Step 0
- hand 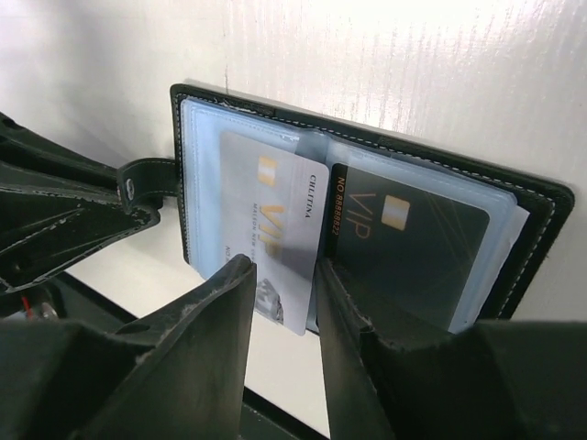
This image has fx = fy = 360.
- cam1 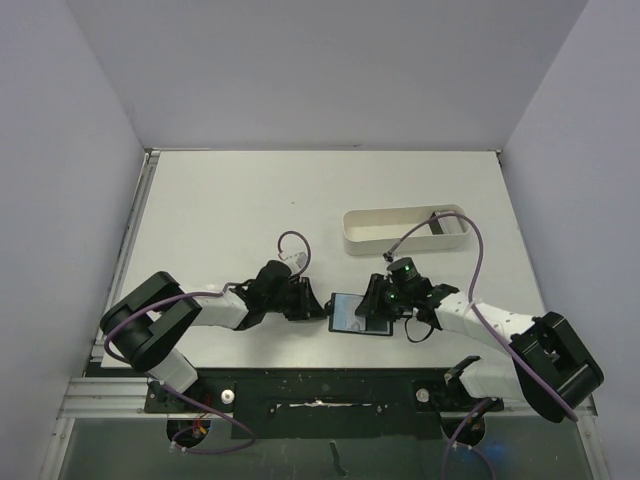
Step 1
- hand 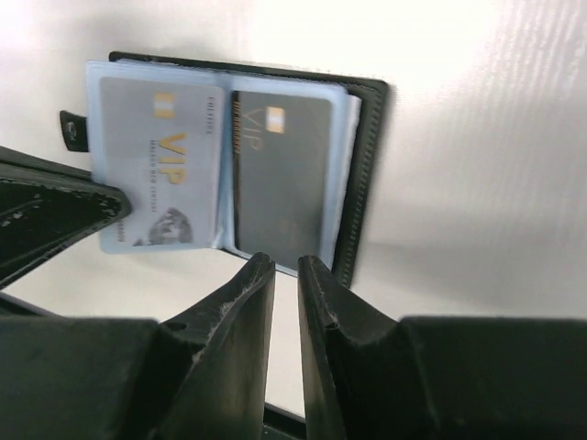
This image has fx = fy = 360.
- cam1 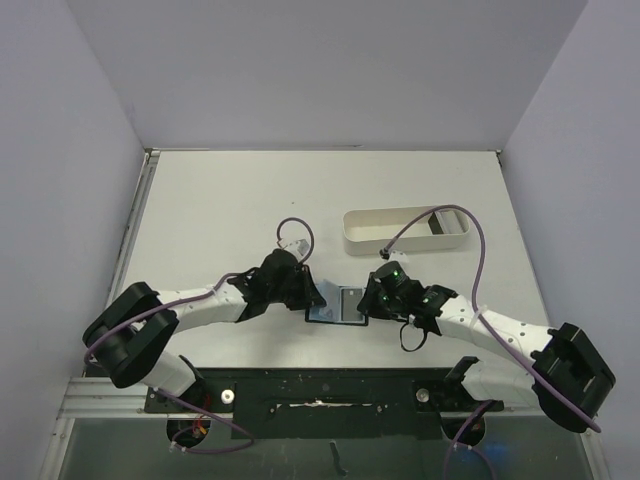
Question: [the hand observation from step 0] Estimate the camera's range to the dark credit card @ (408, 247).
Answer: ~0.125 meters

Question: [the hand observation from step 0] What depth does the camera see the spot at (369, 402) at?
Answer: ~0.064 meters

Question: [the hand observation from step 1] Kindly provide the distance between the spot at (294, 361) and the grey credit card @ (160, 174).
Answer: ~0.142 meters

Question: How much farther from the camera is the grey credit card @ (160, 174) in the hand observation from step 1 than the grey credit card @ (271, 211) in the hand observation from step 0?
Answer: 0.025 meters

